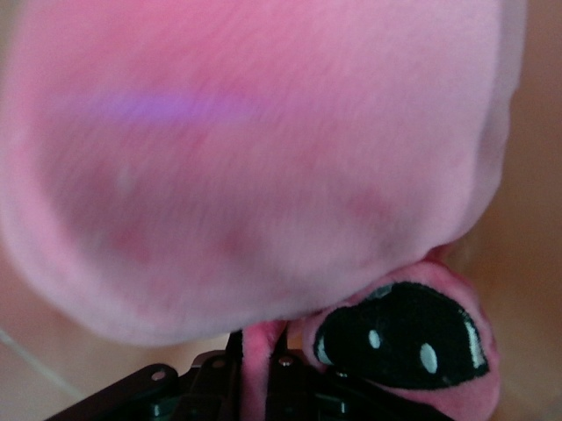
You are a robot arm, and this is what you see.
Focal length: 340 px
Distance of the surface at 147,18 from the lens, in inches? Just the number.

7.0

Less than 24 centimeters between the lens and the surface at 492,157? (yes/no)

Yes.

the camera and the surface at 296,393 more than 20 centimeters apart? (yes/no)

No.

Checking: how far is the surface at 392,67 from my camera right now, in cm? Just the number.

16.7

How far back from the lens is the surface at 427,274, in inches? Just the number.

5.5

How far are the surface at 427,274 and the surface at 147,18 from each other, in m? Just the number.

0.187

